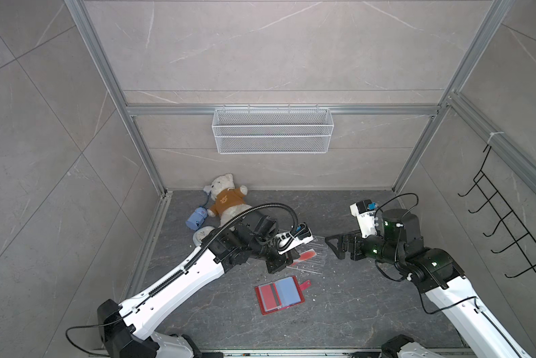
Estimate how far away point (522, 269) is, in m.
0.623
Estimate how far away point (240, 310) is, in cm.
86.1
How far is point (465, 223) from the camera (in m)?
0.875
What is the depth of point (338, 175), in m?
1.215
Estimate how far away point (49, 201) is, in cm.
62.9
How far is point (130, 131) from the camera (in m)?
0.983
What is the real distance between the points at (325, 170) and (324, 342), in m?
0.738
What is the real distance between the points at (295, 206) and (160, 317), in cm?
84.3
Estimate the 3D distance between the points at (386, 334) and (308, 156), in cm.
76.1
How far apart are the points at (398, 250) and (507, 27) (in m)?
0.764
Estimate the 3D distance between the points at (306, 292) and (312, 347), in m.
0.178
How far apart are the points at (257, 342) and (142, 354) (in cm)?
45.5
